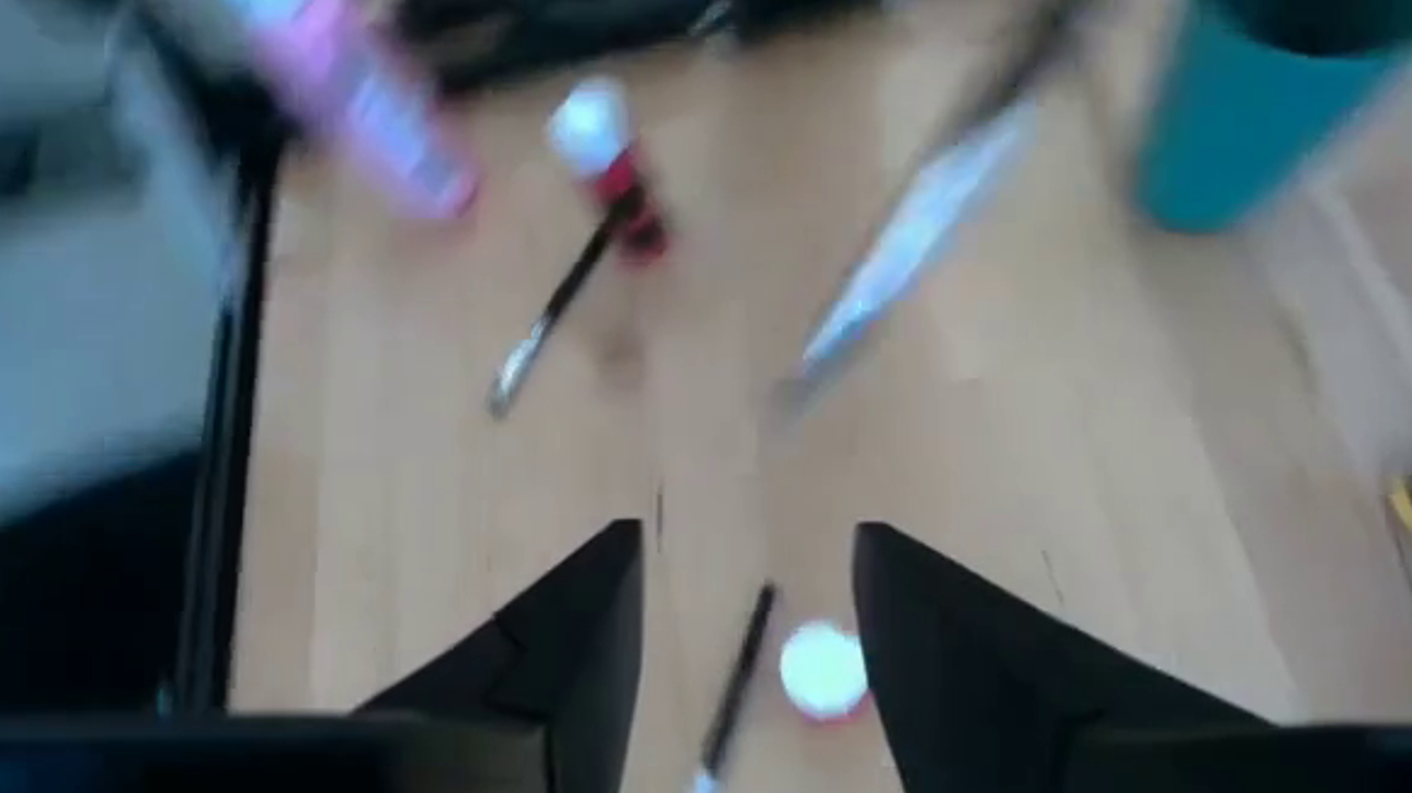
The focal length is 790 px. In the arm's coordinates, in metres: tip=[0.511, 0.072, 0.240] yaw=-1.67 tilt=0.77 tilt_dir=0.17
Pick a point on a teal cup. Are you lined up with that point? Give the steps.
Teal cup: pixel (1287, 54)
Spot straight below the gripper: (836, 652)
Offset right in the picture ~ 0.161 m
Offset up in the picture ~ 0.184 m
Picture right, in the arm's axes = (cos(yaw), sin(yaw)) = (cos(-1.67), sin(-1.67)) = (-0.099, -0.995)
Picture up, in the arm's axes = (-sin(yaw), cos(yaw)) = (0.995, -0.099)
Move = offset right * picture right + offset up * picture up = 0.161 * (-0.099, -0.995) + 0.184 * (0.995, -0.099) = (0.167, -0.178) m
New position = tip + move = (0.511, 0.072) + (0.167, -0.178) = (0.678, -0.106) m
Distance to move = sqrt(0.167**2 + (-0.178)**2) = 0.244 m
Lined up (within 0.02 m)? 0.244 >= 0.02, so no
